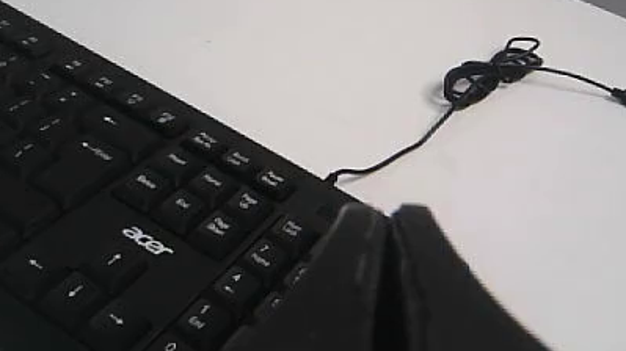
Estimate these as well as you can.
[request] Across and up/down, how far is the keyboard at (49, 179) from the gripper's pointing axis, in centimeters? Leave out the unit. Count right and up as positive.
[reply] (-13.3, -7.5)
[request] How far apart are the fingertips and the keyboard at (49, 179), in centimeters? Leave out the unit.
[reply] 24.0
